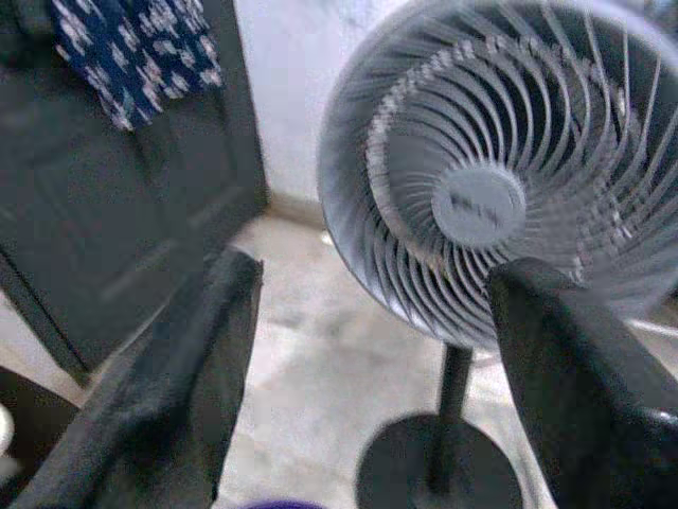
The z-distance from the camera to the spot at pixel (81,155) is 0.839 m.
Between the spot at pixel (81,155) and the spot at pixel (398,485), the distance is 0.855 m.
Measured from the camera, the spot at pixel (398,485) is 0.747 m away.
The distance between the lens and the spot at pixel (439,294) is 0.342 m.
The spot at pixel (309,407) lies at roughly 0.879 m from the camera.
